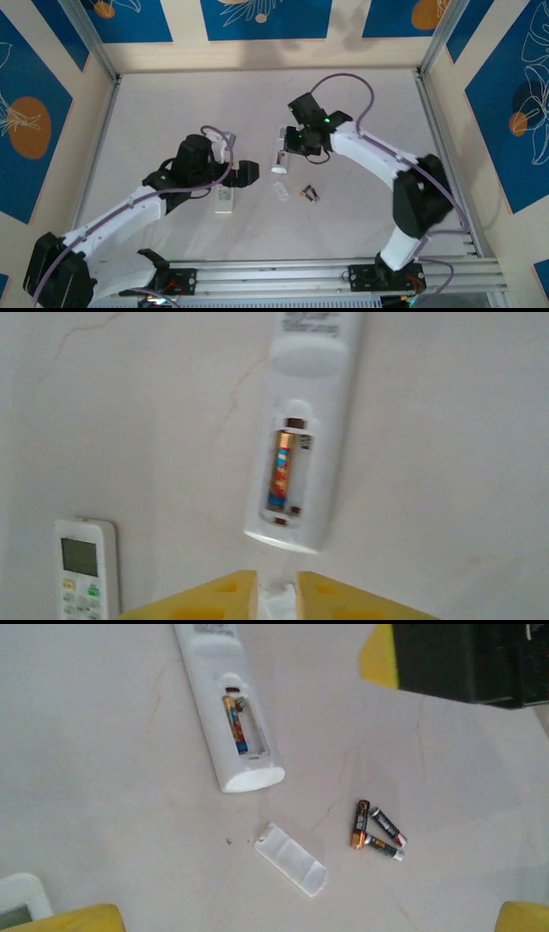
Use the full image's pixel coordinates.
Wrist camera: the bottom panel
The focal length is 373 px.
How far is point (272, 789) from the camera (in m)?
0.286
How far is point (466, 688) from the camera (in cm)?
15.2
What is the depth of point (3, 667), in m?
0.218
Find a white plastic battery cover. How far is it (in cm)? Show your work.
Position in the image: (291, 859)
Opposite edges: (262, 833), (322, 886)
Apparent size = √((322 − 262)² + (886 − 833)²) = 80 px
Actual size ≈ 6.2 cm
Distance = focal length × actual size ÷ apparent size = 373 × 6.2 ÷ 80 = 28.9 cm
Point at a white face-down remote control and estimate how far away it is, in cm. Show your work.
Position in the image: (221, 680)
Opposite edges: (190, 688), (250, 668)
Apparent size = √((250 − 190)² + (688 − 668)²) = 63 px
Actual size ≈ 4.9 cm
Distance = focal length × actual size ÷ apparent size = 373 × 4.9 ÷ 63 = 29.0 cm
